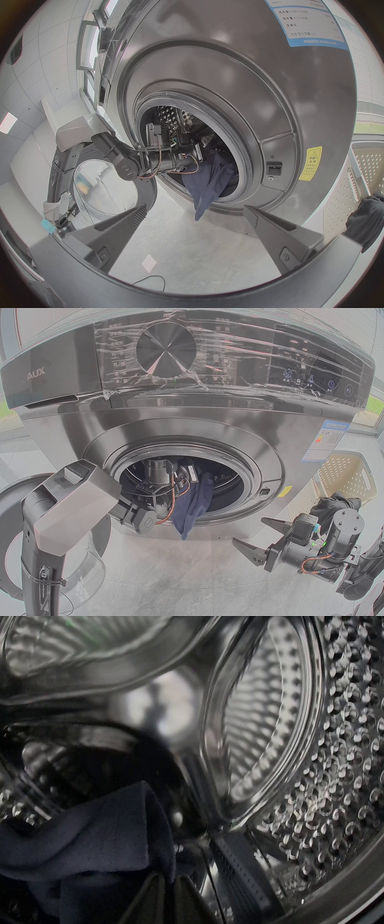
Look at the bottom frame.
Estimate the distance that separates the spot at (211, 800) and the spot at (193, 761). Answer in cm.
About 7.9 cm.

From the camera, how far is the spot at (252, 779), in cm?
About 29.9 cm.

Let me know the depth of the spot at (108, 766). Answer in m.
About 0.215 m.

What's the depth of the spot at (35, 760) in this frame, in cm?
About 18.8 cm.

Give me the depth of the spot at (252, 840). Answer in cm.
About 27.4 cm.

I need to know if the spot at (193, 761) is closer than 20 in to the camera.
Yes.

